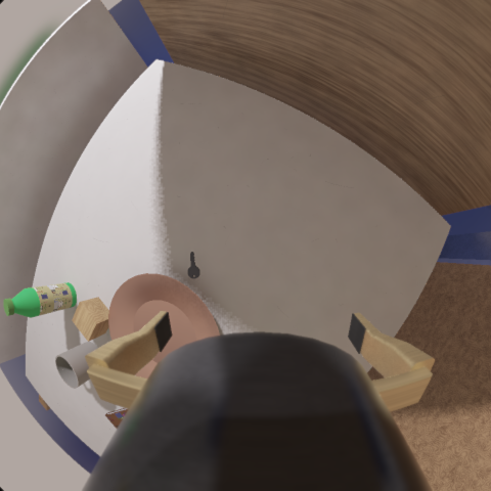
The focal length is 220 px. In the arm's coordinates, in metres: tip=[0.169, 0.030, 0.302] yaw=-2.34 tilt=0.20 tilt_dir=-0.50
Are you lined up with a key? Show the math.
Key: pixel (193, 268)
Spot straight below the gripper: (268, 277)
Offset right in the picture ≈ -0.118 m
Offset up in the picture ≈ 0.011 m
Picture right, in the arm's axes = (cos(yaw), sin(yaw)) = (cos(-2.34), sin(-2.34)) = (-0.696, -0.718)
Picture up, in the arm's axes = (-sin(yaw), cos(yaw)) = (0.718, -0.696)
Move = offset right × picture right + offset up × picture up = -0.118 × (-0.696, -0.718) + 0.011 × (0.718, -0.696) = (0.090, 0.077) m
Target = tip + move = (0.169, 0.030) + (0.090, 0.077) = (0.259, 0.107) m
Length of the move = √(0.090² + 0.077²) = 0.118 m
Lined up (within 0.02 m)? 0.118 ≥ 0.02, so no
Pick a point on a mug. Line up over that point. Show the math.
Mug: pixel (76, 363)
Spot straight below the gripper: (268, 277)
Offset right in the picture ≈ -0.357 m
Offset up in the picture ≈ -0.182 m
Picture right, in the arm's axes = (cos(yaw), sin(yaw)) = (cos(-2.34), sin(-2.34)) = (-0.696, -0.718)
Picture up, in the arm's axes = (-sin(yaw), cos(yaw)) = (0.718, -0.696)
Move = offset right × picture right + offset up × picture up = -0.357 × (-0.696, -0.718) + (-0.182) × (0.718, -0.696) = (0.118, 0.383) m
Target = tip + move = (0.169, 0.030) + (0.118, 0.383) = (0.287, 0.413) m
Length of the move = √(0.118² + 0.383²) = 0.401 m
Lined up to begin with (within 0.02 m)? 0.401 ≥ 0.02, so no
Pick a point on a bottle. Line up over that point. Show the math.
Bottle: pixel (41, 300)
Spot straight below the gripper: (268, 277)
Offset right in the picture ≈ -0.415 m
Offset up in the picture ≈ -0.060 m
Picture right, in the arm's axes = (cos(yaw), sin(yaw)) = (cos(-2.34), sin(-2.34)) = (-0.696, -0.718)
Picture up, in the arm's axes = (-sin(yaw), cos(yaw)) = (0.718, -0.696)
Move = offset right × picture right + offset up × picture up = -0.415 × (-0.696, -0.718) + (-0.060) × (0.718, -0.696) = (0.246, 0.340) m
Target = tip + move = (0.169, 0.030) + (0.246, 0.340) = (0.415, 0.370) m
Length of the move = √(0.246² + 0.340²) = 0.420 m
Lined up to begin with (within 0.02 m)? 0.420 ≥ 0.02, so no
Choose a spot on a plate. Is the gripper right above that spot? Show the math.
Plate: pixel (152, 300)
Spot straight below the gripper: (268, 277)
Offset right in the picture ≈ -0.196 m
Offset up in the picture ≈ -0.048 m
Picture right, in the arm's axes = (cos(yaw), sin(yaw)) = (cos(-2.34), sin(-2.34)) = (-0.696, -0.718)
Picture up, in the arm's axes = (-sin(yaw), cos(yaw)) = (0.718, -0.696)
Move = offset right × picture right + offset up × picture up = -0.196 × (-0.696, -0.718) + (-0.048) × (0.718, -0.696) = (0.102, 0.174) m
Target = tip + move = (0.169, 0.030) + (0.102, 0.174) = (0.271, 0.204) m
Length of the move = √(0.102² + 0.174²) = 0.202 m
Lined up (within 0.02 m)? 0.202 ≥ 0.02, so no
